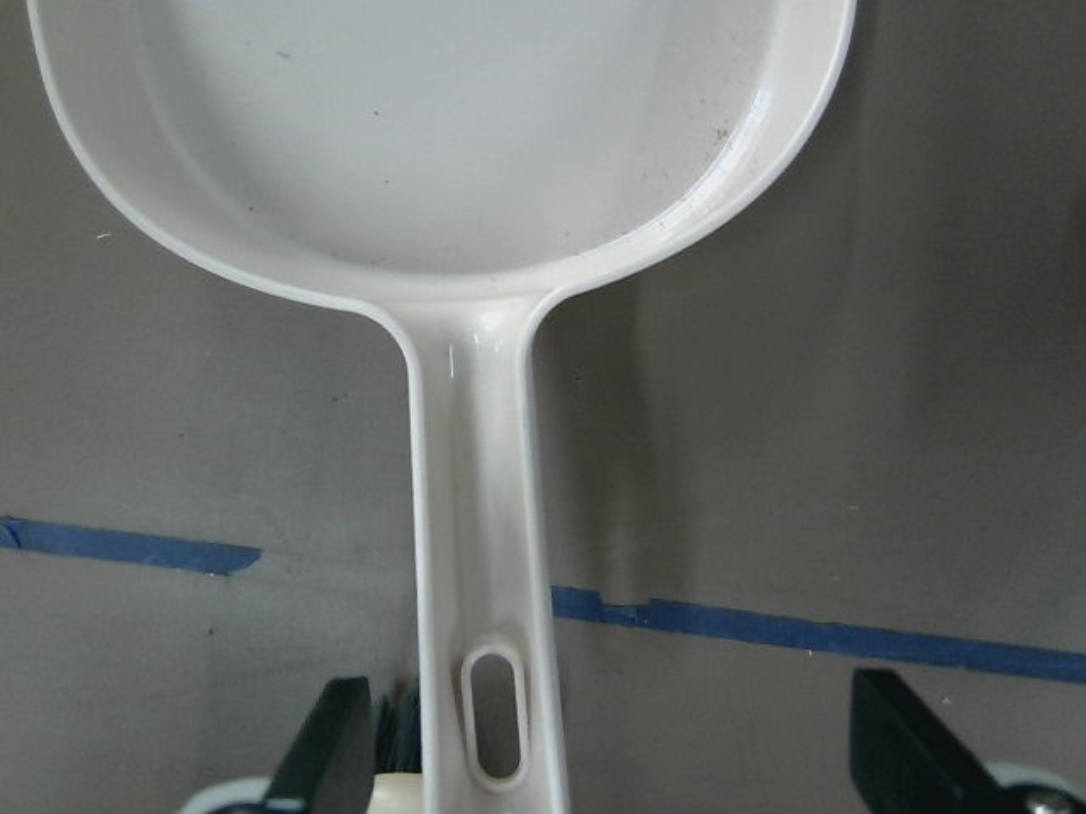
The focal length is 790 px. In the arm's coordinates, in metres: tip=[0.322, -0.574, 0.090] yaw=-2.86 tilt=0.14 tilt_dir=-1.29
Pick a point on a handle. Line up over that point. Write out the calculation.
Handle: at (469, 614)
Going straight down, the gripper lands at: (584, 592)
Offset right in the image ≈ -0.030 m
Offset up in the image ≈ 0.011 m (measured parallel to the ground, though from here the point appears below the landing spot)
Image right, in the arm's axes = (cos(yaw), sin(yaw)) = (cos(-2.86), sin(-2.86)) = (-0.961, -0.278)
Image up, in the arm's axes = (-sin(yaw), cos(yaw)) = (0.278, -0.961)
Move = offset right * image right + offset up * image up = -0.030 * (-0.961, -0.278) + 0.011 * (0.278, -0.961) = (0.032, -0.002) m
Target = tip + move = (0.322, -0.574) + (0.032, -0.002) = (0.354, -0.576) m
Distance to move = sqrt(0.032^2 + (-0.002)^2) = 0.032 m
Already lined up (within 0.02 m)? 0.032 >= 0.02, so no
